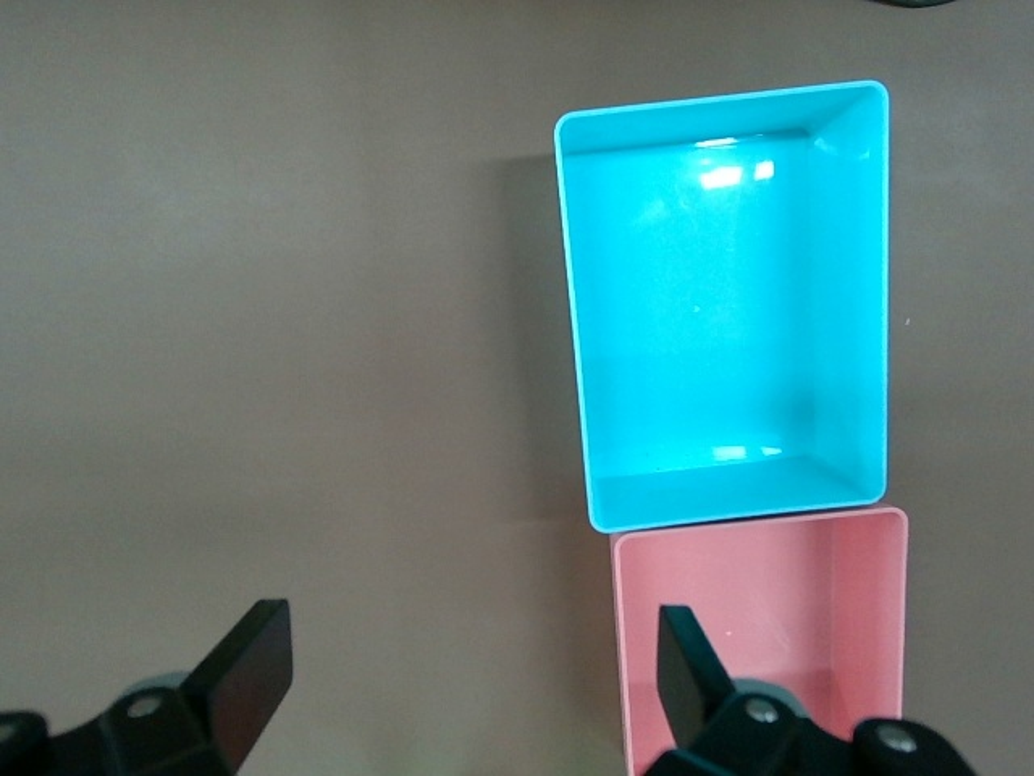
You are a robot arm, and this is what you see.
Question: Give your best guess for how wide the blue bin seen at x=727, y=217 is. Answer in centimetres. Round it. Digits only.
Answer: 25

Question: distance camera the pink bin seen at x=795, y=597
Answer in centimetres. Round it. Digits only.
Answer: 62

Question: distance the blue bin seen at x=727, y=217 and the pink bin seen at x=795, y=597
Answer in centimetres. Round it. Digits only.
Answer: 38

